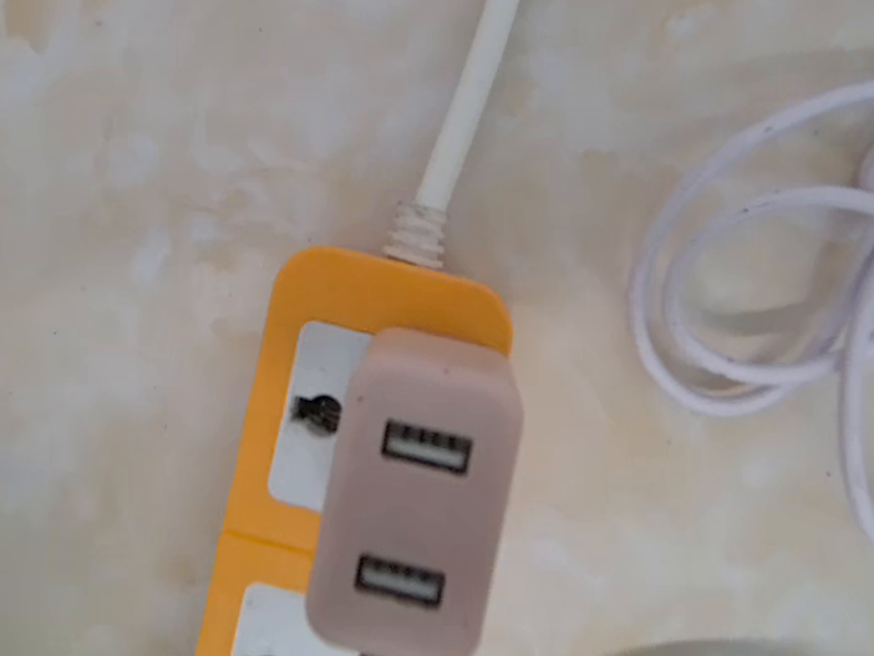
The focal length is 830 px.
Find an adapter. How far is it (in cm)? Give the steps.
Position in the image: (435, 402)
Edges: (329, 482), (504, 515)
Size in the image = √((504 - 329)² + (515 - 482)²) = 178 px
Actual size ≈ 2.5 cm
Depth = focal length · actual size / size in the image = 830 · 2.5 / 178 = 11.7 cm
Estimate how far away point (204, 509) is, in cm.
19.6
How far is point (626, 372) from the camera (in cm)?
19.1
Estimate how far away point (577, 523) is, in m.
0.190
